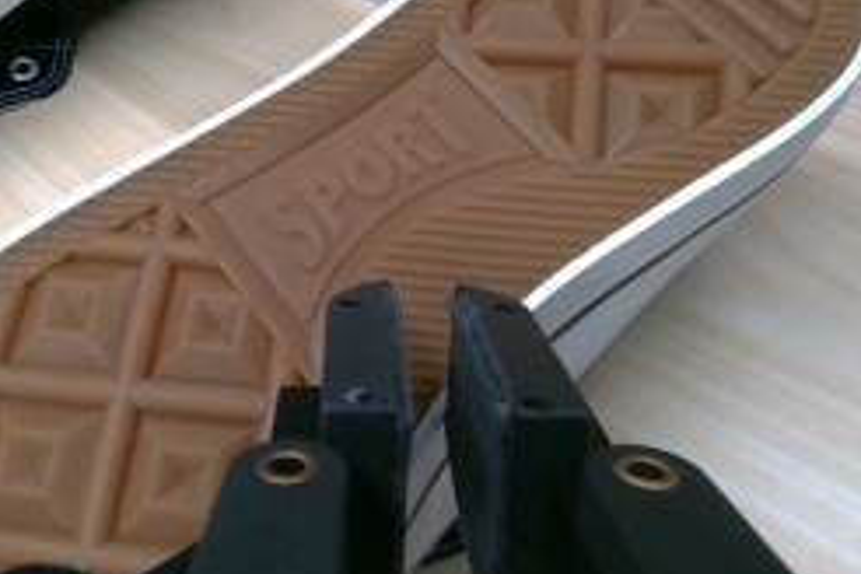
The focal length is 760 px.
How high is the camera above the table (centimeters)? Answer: 15.9cm.
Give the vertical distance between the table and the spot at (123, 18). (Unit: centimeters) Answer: 0.0cm.
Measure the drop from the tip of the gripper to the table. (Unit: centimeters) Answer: 6.4cm.
